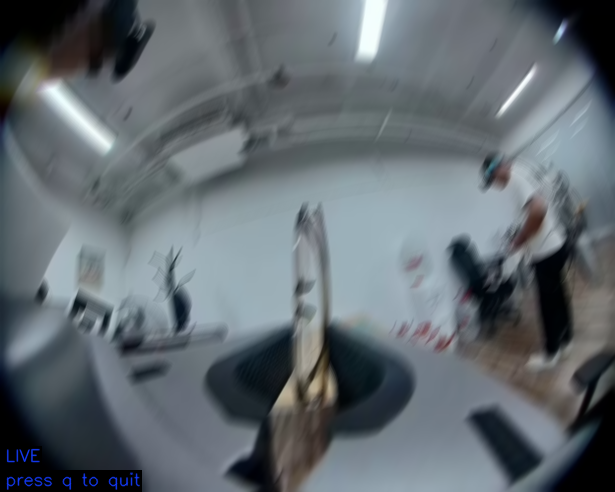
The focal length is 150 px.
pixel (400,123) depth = 1.87 m
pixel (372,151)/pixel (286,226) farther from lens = pixel (372,151)
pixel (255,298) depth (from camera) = 1.79 m
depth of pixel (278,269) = 1.87 m
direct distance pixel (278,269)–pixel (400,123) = 3.06 m
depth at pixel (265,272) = 1.88 m
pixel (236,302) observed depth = 1.79 m
